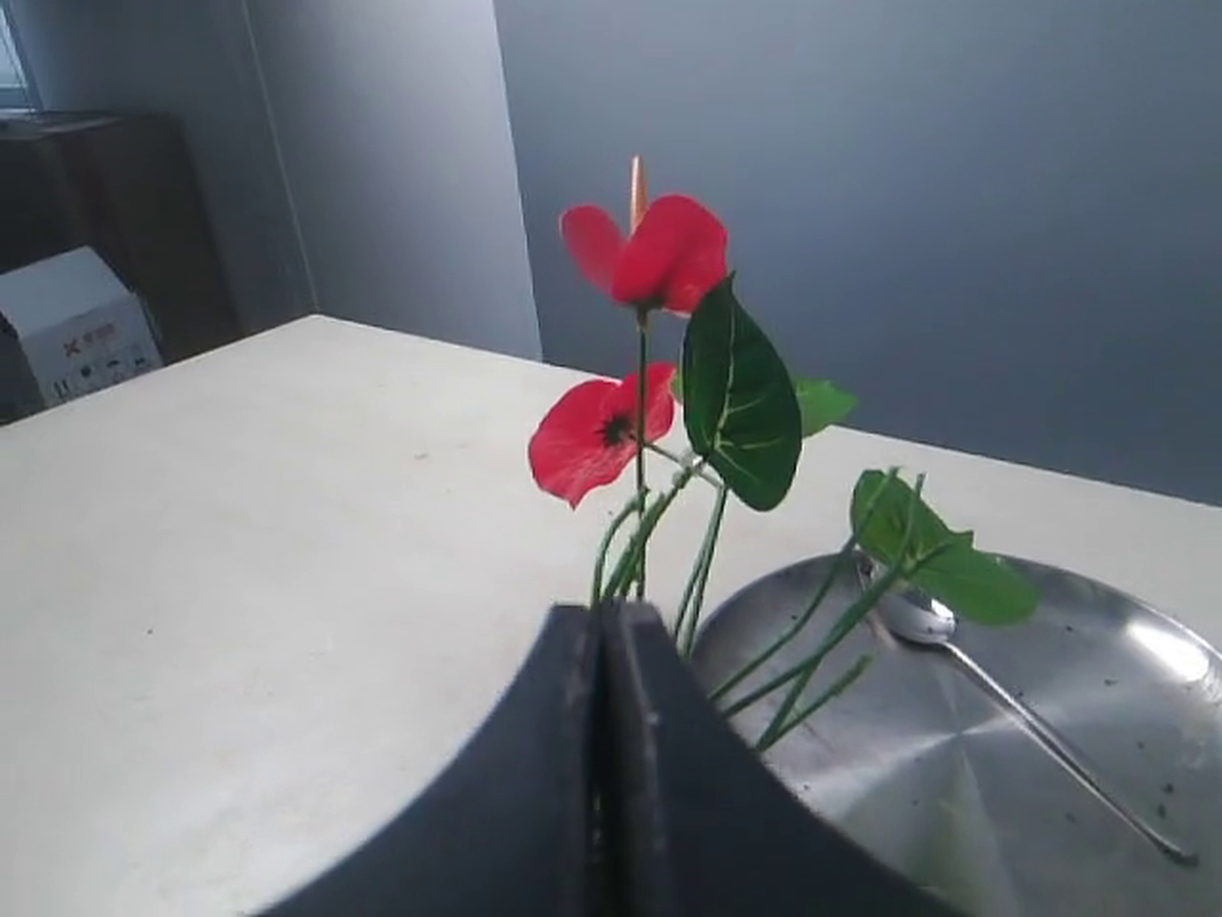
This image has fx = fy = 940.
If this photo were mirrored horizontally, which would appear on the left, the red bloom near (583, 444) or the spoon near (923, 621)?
the spoon
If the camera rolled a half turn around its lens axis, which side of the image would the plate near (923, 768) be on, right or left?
left
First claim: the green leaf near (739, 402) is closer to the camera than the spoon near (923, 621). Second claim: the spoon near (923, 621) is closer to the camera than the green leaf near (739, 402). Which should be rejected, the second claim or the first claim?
the second claim
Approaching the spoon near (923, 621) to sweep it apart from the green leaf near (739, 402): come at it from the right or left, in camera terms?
left
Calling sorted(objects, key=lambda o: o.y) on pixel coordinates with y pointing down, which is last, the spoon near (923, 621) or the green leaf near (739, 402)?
the spoon
